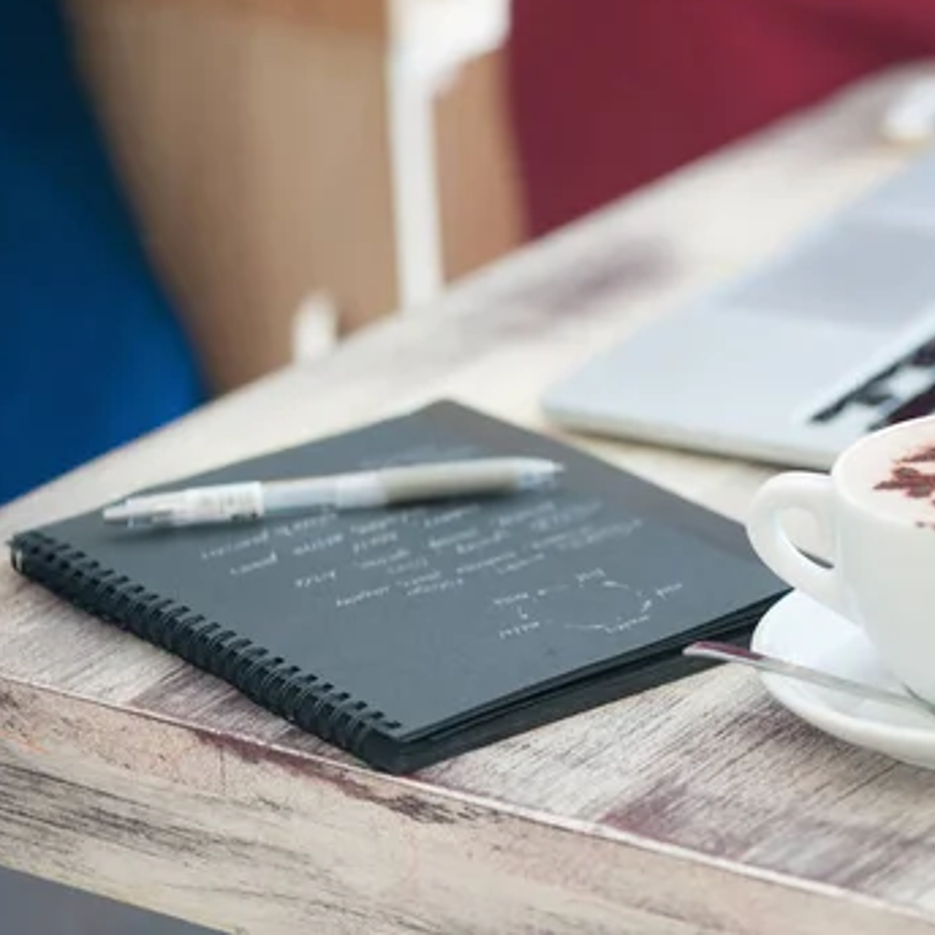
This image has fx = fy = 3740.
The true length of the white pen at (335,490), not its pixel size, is 15 cm.
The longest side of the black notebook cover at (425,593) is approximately 23 cm.
